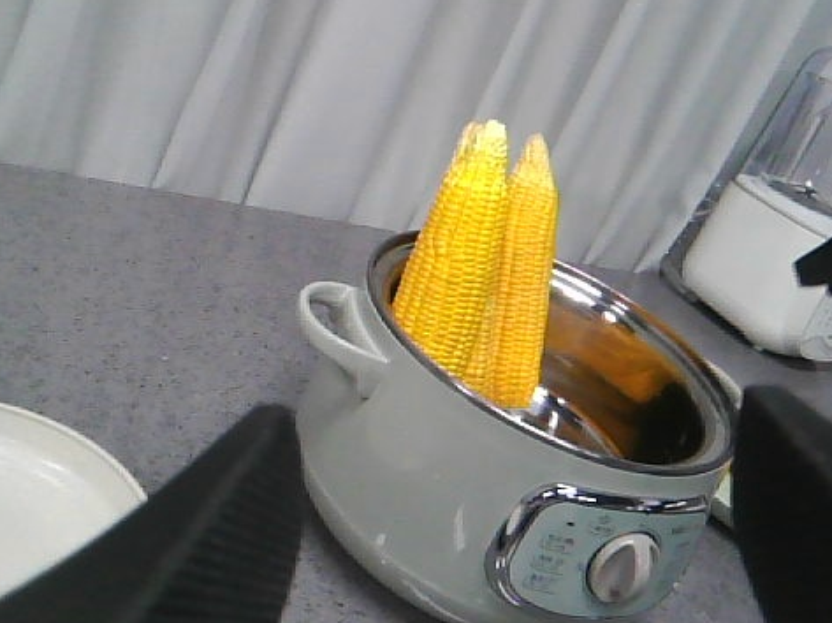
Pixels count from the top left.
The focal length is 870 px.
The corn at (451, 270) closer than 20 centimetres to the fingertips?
no

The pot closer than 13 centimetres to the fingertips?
no

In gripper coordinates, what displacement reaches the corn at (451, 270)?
2.7 centimetres to the left, 11.6 centimetres down, 32.5 centimetres forward

